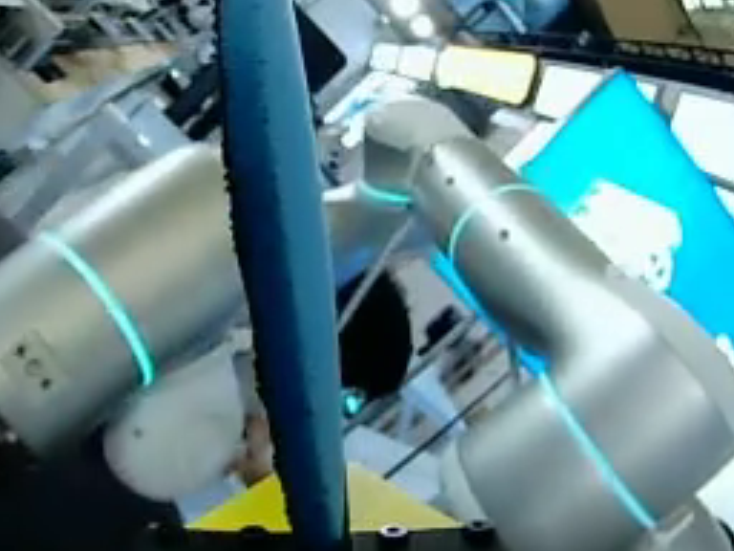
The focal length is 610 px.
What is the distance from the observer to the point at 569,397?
1.051ft

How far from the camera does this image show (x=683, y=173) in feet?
4.23

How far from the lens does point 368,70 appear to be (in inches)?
255.18

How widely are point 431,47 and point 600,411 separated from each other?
6507 mm

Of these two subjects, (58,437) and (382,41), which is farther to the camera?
(382,41)

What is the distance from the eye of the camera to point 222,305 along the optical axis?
11.70 inches

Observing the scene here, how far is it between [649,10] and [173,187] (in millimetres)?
6638

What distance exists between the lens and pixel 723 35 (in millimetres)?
4523

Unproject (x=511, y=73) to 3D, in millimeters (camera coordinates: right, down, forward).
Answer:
(1378, -1876, 5368)

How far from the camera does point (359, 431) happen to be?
7.235 ft

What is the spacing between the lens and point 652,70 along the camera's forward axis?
4140 millimetres

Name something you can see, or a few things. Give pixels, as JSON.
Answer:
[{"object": "insole", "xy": [273, 279]}]

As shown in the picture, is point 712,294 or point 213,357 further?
point 712,294

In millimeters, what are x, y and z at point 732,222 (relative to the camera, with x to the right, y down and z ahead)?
(899, -114, 1293)

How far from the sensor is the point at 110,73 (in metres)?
3.47

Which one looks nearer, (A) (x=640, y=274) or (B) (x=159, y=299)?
(B) (x=159, y=299)

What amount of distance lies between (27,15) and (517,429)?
2.50 metres

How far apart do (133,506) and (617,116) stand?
1235 millimetres
